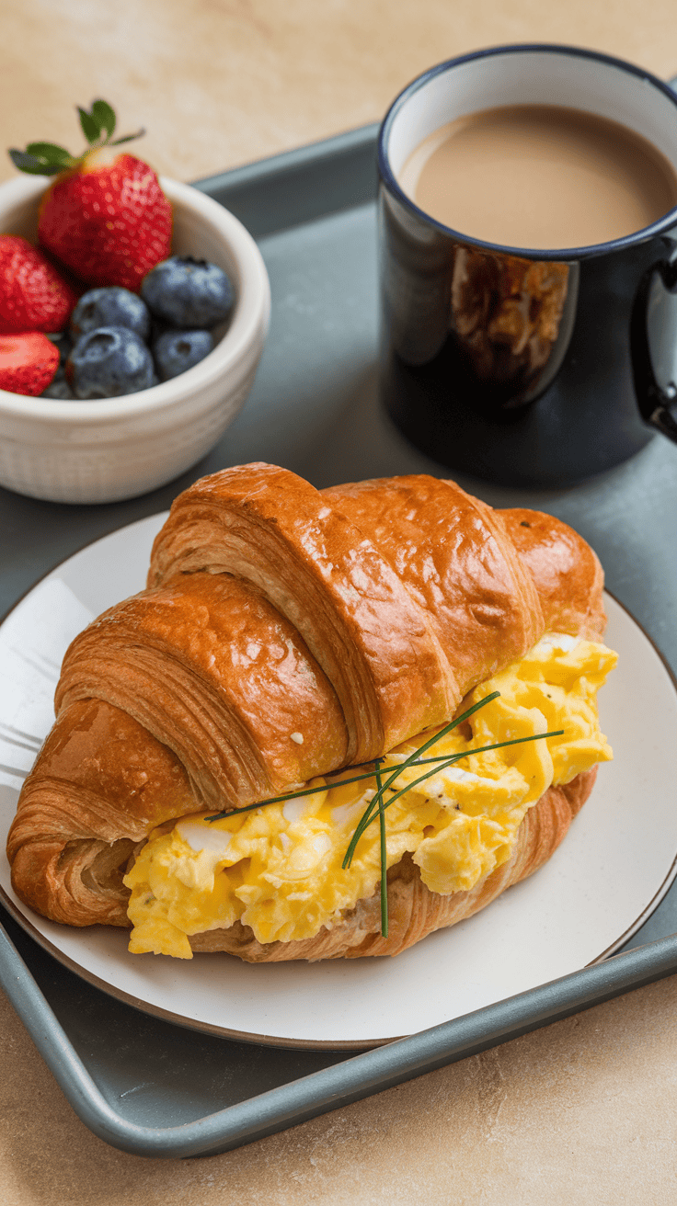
At what distance from the camera does the croissant sandwich appear?
About 38.6 centimeters
At what distance from the camera does the chive garnish at (395, 792) appear?
About 39.1 centimeters
At what distance from the camera does the scrambled egg appear?
About 39.5 centimeters
At what distance from the camera does the blueberry at (189, 292) appear?
About 46.9 centimeters
